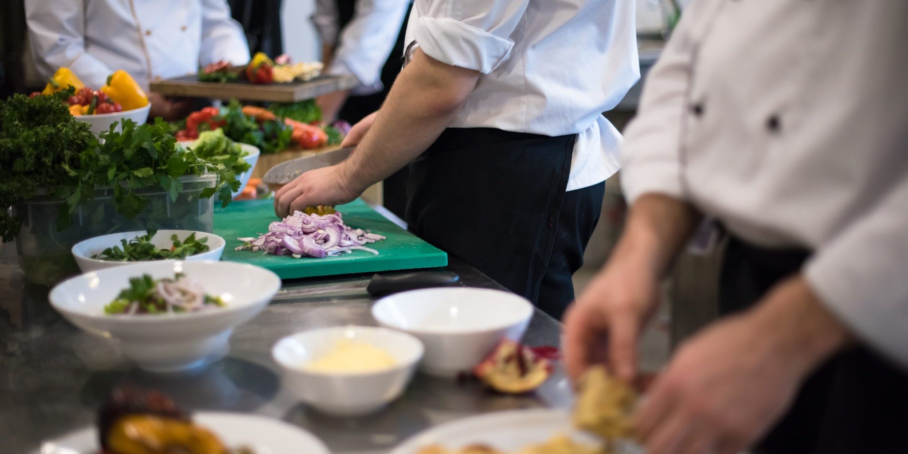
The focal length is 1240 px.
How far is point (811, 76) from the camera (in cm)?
119.5
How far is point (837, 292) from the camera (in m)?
1.10
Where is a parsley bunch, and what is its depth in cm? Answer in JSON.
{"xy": [139, 169], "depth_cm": 166.5}
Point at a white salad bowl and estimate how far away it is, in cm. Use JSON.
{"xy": [165, 328], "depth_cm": 132.7}
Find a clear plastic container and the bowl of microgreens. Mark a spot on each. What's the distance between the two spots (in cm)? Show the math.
Clear plastic container: at (102, 221), depth ≈ 170.9 cm
Bowl of microgreens: at (147, 248), depth ≈ 164.5 cm
Offset across the image ≈ 8.6 cm
Depth offset = 170.9 − 164.5 = 6.4 cm
Straight-line distance = √(offset across the image² + depth offset²) = √(8.6² + 6.4²) = 10.7 cm
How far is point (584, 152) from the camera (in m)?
1.85
